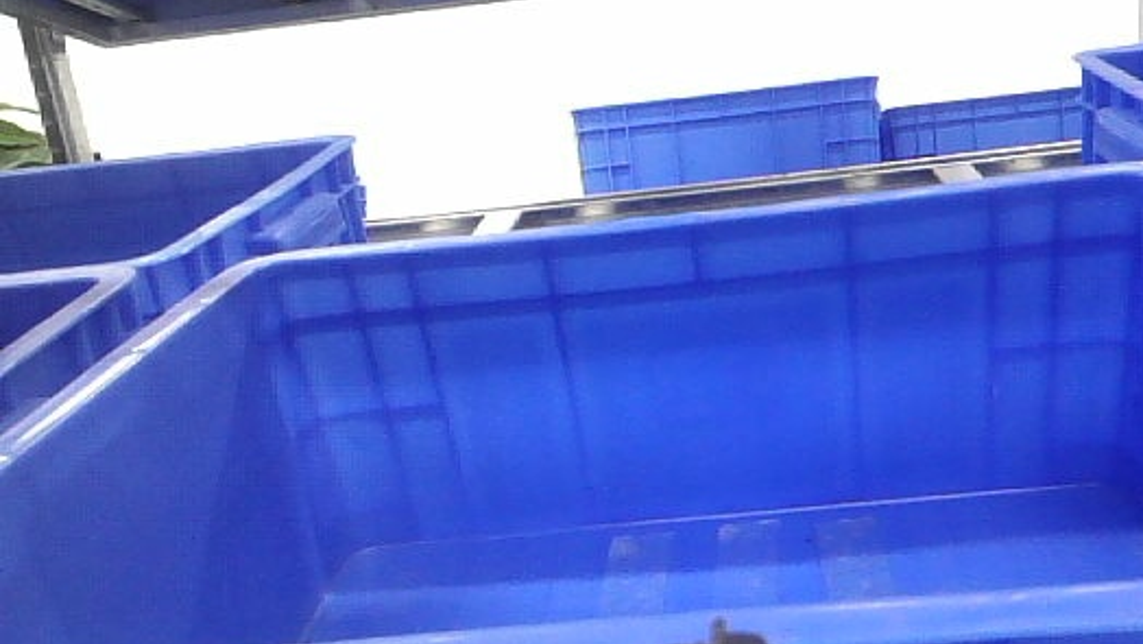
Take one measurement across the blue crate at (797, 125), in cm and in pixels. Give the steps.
True size: about 40.2 cm
Edges: (578, 153), (877, 119)
Size in the image = sqrt((877 - 578)^2 + (153 - 119)^2) = 301 px
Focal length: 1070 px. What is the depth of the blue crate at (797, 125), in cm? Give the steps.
Depth = focal length * true size / size in the image = 1070 * 40.2 / 301 = 142.9 cm
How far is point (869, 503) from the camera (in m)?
0.537
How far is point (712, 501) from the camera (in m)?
0.539
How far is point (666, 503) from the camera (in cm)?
54.0
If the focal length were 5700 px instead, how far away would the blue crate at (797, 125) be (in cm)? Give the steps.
Depth = focal length * true size / size in the image = 5700 * 40.2 / 301 = 761.3 cm
